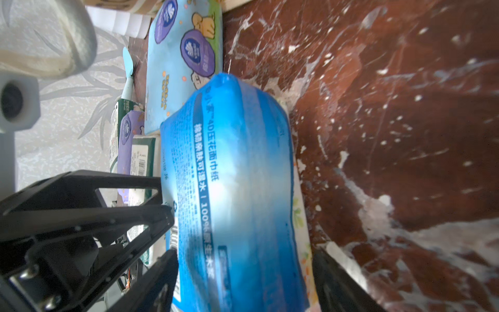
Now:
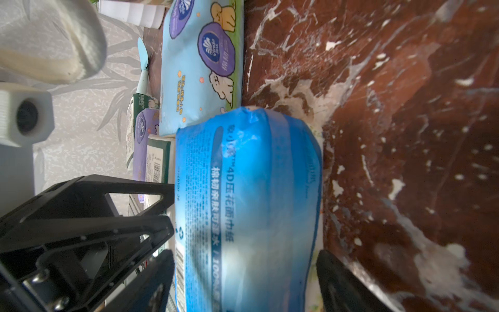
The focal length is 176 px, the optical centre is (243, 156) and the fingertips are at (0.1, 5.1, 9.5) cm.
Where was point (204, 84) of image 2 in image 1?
[186, 82]
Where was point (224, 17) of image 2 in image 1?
[204, 26]
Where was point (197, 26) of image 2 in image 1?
[180, 32]
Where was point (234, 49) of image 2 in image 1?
[214, 53]
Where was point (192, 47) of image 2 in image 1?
[175, 50]
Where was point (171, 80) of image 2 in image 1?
[156, 80]
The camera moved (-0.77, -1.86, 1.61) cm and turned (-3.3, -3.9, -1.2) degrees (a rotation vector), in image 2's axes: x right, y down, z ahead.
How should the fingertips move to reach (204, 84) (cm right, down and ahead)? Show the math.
Same point in image 1: (186, 82)
Lens distortion: small, but non-square pixels can throw off triangulation
Depth ≈ 14.9 cm
Right of the camera ≈ -3.3 cm
Down from the camera ≈ -5.7 cm
Offset = (right, down, depth) − fingertips = (-3.3, -5.7, 14.9) − (0.1, 5.1, 9.5) = (-3.4, -10.8, 5.4) cm
Between the fingers? no
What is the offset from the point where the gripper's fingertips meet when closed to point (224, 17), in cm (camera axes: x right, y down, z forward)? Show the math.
Same point in image 1: (204, 26)
Lens distortion: small
With the camera's turn undone = (204, 26) rotated by (3.3, 3.9, 1.2) degrees = (218, 11)
Shift in x = 218 − 224 = -6 px, too small to triangulate
Depth ≈ 15.7 cm
Right of the camera ≈ -1.7 cm
Down from the camera ≈ -11.6 cm
Offset = (right, down, depth) − fingertips = (-1.7, -11.6, 15.7) − (0.1, 5.1, 9.5) = (-1.8, -16.7, 6.2) cm
Between the fingers? no
